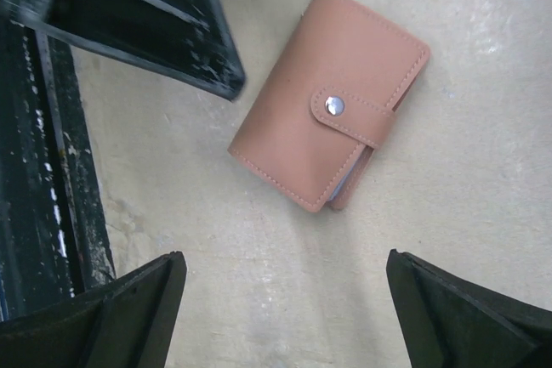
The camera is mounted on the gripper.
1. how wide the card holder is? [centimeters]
Roughly 7.4 cm
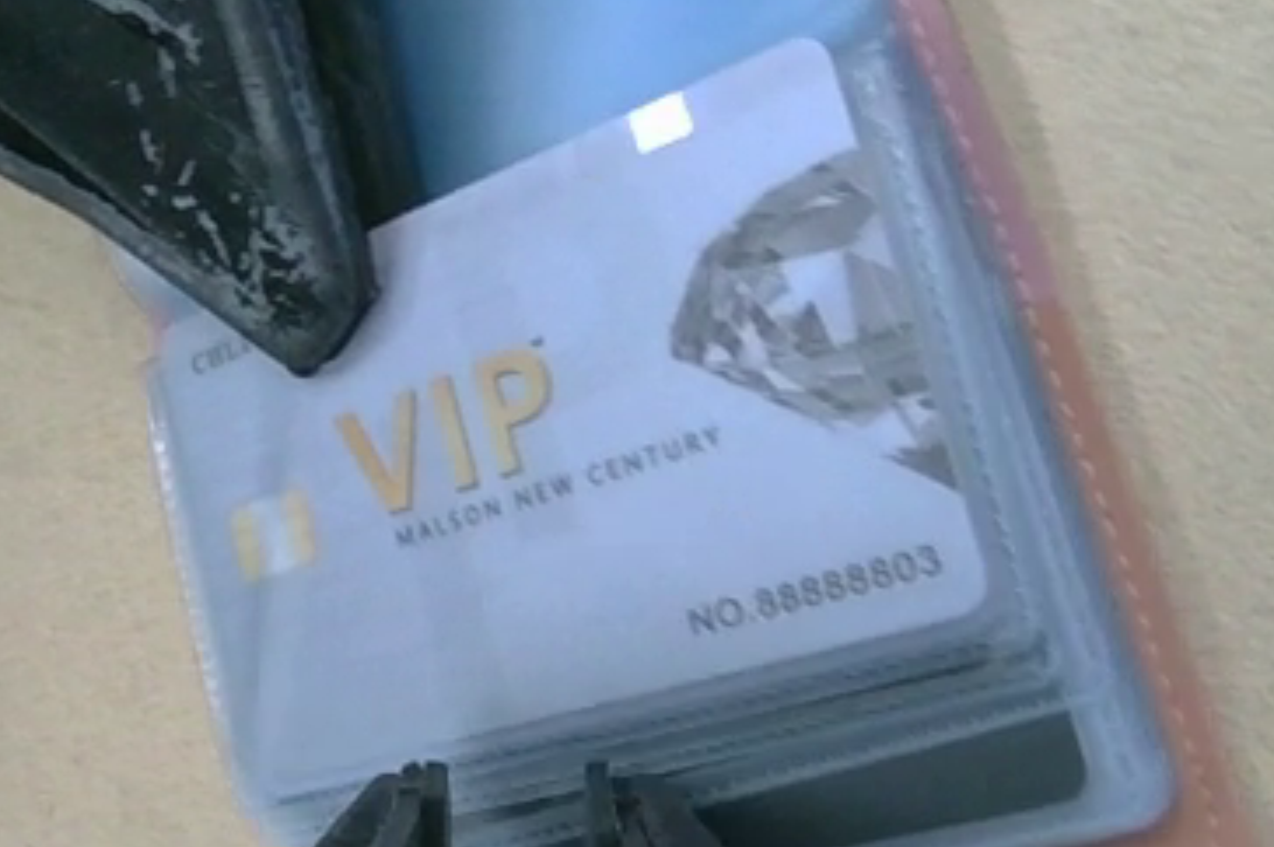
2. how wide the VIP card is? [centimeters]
Roughly 5.7 cm
